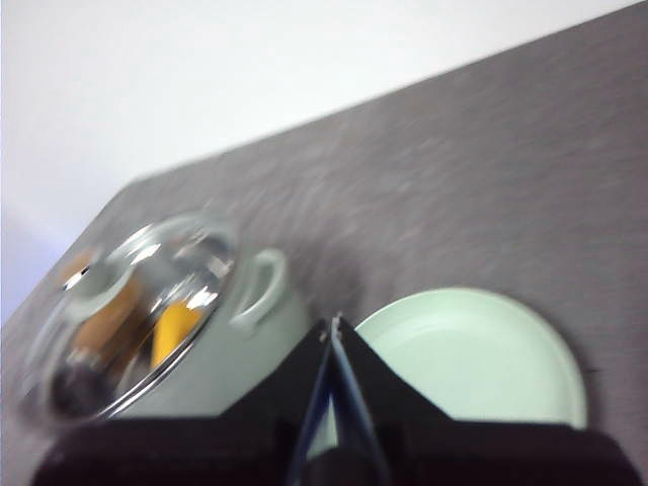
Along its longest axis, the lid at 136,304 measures 22.0 centimetres.
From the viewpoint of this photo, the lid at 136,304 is 48.5 centimetres away.
